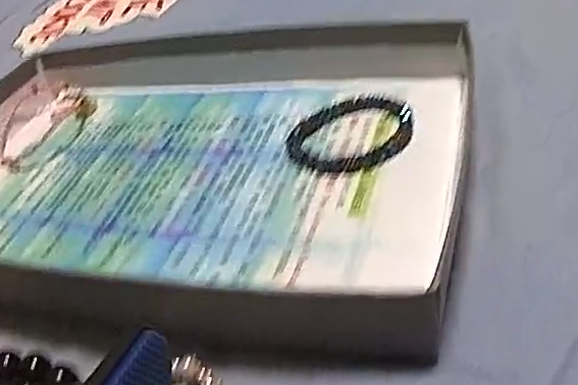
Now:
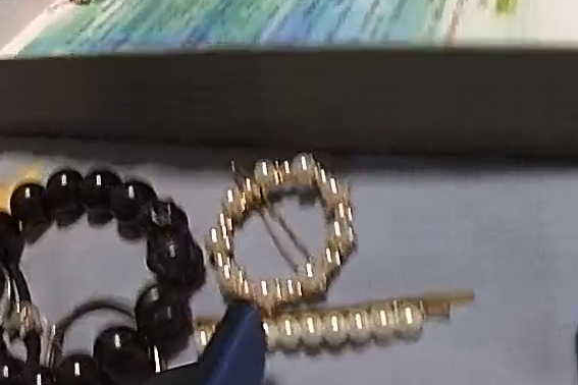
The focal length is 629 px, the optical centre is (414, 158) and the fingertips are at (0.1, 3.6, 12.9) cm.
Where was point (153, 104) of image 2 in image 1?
[76, 297]
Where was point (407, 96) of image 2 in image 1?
[260, 319]
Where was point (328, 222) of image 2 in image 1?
out of view
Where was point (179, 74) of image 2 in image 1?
[94, 288]
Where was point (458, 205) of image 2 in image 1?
out of view
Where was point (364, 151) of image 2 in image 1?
[238, 347]
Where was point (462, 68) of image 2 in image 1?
[301, 302]
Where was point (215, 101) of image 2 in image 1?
[123, 305]
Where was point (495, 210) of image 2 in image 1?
out of view
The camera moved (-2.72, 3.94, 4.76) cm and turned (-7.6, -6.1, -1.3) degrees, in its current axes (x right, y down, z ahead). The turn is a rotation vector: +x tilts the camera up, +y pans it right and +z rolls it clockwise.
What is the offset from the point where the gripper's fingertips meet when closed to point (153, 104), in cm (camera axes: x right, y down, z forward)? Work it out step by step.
Match in image 1: (76, 297)
Lens distortion: too large to triangulate
Depth by eye: about 17.5 cm
Right of the camera: about -7.8 cm
Down from the camera: about -1.6 cm
From the fingertips = (right, down, depth) - fingertips = (-7.8, -1.6, 17.5) - (0.1, 3.6, 12.9) = (-7.9, -5.2, 4.6) cm
Between the fingers? no
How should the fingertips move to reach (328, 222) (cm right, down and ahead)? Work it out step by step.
Match in image 1: out of view, so can't triangulate
Depth by eye: about 15.7 cm
Right of the camera = (x - centre x) * depth / focal length = (328 - 414) * 15.7 / 629 = -2.1 cm
Down from the camera = (y - centre y) * depth / focal length = (222 - 158) * 15.7 / 629 = 1.6 cm
From the fingertips = (right, down, depth) - fingertips = (-2.1, 1.6, 15.7) - (0.1, 3.6, 12.9) = (-2.2, -2.0, 2.8) cm
Between the fingers? no
